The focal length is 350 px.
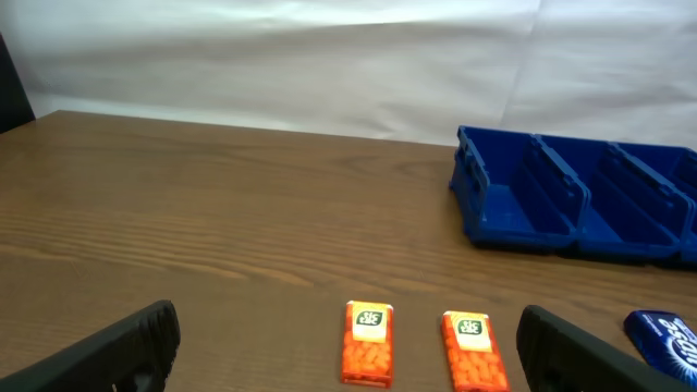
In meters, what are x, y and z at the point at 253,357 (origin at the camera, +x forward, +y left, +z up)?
(0.266, 0.066, -0.121)

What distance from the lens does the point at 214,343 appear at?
273 millimetres

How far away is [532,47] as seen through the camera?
519mm

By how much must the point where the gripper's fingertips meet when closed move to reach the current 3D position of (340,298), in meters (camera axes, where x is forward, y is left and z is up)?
(0.222, 0.001, -0.056)

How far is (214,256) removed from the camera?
0.354 m

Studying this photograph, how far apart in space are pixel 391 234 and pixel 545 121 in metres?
0.370

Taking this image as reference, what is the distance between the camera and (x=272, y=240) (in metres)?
0.381

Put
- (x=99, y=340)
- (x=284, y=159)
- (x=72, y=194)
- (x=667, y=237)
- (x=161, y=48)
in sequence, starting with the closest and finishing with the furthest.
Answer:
(x=99, y=340) → (x=667, y=237) → (x=72, y=194) → (x=284, y=159) → (x=161, y=48)

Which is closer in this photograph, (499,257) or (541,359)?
(541,359)

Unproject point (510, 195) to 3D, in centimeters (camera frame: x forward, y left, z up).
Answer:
(48.3, -23.3, 0.2)

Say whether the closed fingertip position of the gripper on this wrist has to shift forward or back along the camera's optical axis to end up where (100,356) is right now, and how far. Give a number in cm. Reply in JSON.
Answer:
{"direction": "back", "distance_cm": 2.4}

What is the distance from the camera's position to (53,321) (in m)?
0.280

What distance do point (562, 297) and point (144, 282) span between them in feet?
1.283

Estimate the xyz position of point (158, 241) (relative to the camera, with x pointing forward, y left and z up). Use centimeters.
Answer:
(36.8, 19.1, -4.6)

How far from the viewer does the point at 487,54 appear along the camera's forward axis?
1.732 ft

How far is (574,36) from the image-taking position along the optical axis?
0.506 meters

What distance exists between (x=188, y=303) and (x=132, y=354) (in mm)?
244

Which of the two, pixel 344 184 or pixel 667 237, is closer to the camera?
pixel 667 237

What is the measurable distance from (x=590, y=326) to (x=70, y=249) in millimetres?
496

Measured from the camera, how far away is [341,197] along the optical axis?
0.459 m

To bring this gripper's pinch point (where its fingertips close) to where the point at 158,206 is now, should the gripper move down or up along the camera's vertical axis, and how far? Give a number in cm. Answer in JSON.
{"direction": "up", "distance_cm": 2.5}

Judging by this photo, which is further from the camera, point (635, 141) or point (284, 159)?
point (635, 141)

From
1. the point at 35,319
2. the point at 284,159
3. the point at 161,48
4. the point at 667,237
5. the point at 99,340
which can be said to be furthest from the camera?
the point at 161,48

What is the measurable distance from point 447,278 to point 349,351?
0.136 m

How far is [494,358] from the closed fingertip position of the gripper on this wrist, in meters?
0.218

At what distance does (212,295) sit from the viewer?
31.3 centimetres

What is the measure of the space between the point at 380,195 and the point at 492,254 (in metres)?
0.156
